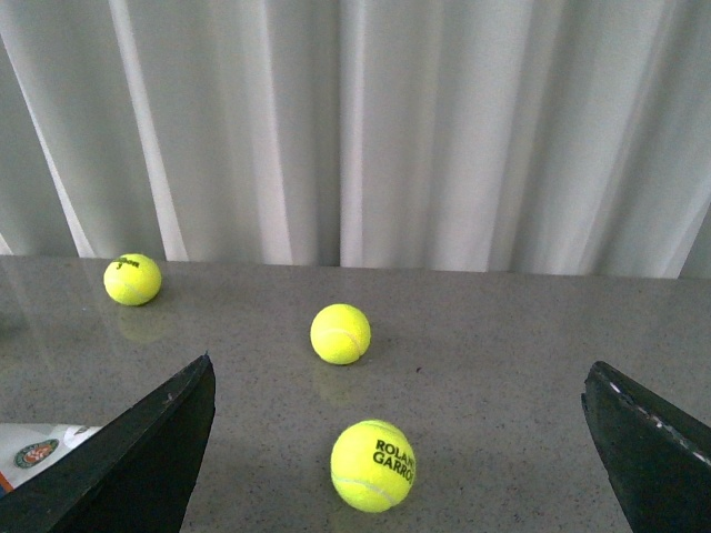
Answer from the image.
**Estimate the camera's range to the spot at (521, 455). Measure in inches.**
15.9 inches

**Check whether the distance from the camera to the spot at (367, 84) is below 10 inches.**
No

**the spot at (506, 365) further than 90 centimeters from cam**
No

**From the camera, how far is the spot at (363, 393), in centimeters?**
46.6 centimeters

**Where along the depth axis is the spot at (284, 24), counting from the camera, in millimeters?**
517 millimeters

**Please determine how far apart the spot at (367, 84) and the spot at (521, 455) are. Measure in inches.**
17.8 inches

